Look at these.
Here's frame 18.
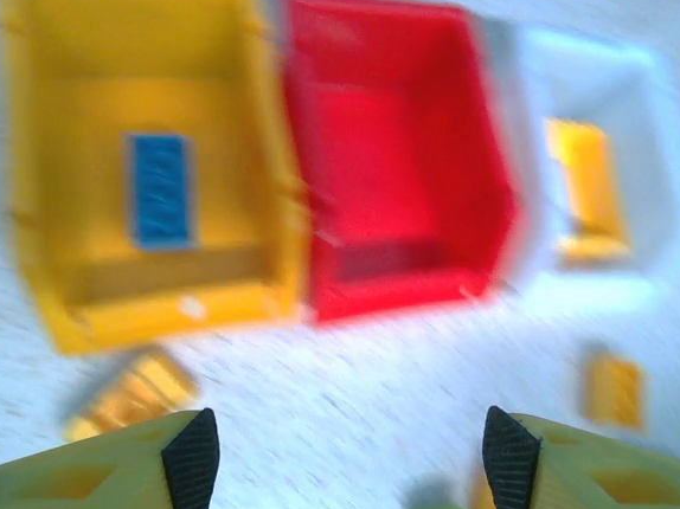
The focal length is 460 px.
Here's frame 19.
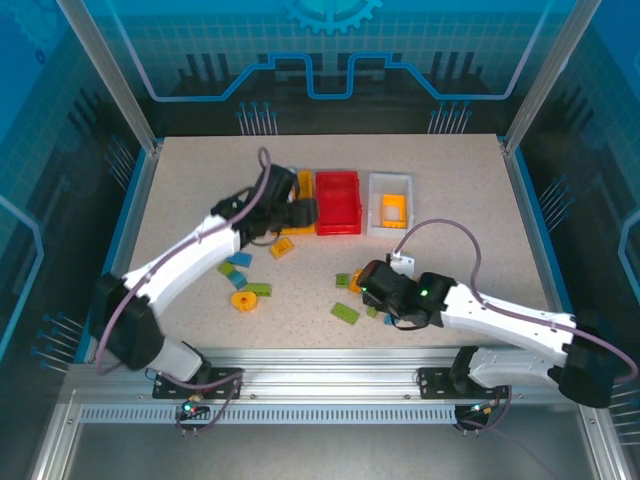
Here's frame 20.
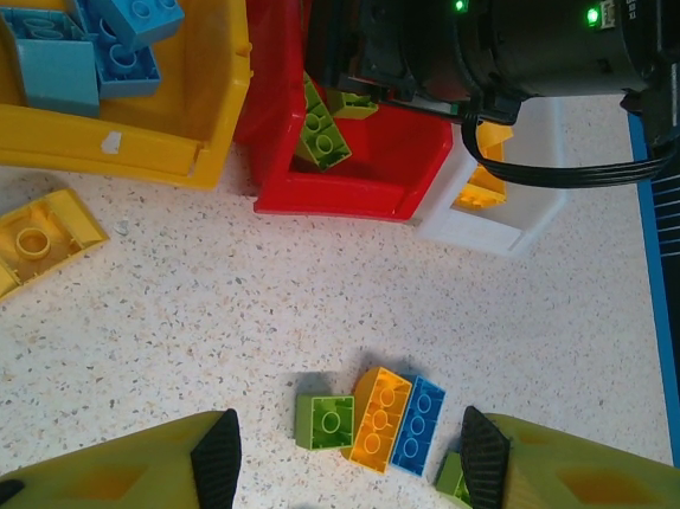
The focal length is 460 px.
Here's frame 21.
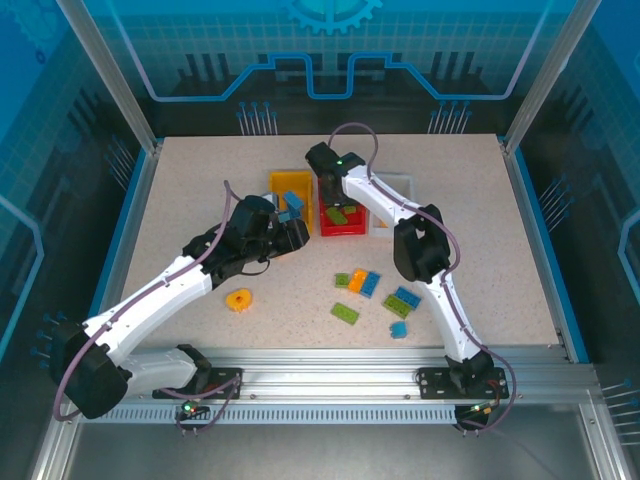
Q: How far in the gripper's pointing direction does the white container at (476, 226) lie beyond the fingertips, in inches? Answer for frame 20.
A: 10.6
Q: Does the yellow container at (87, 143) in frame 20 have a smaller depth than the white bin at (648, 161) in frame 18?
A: Yes
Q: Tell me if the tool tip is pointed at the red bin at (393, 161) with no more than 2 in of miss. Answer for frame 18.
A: Yes
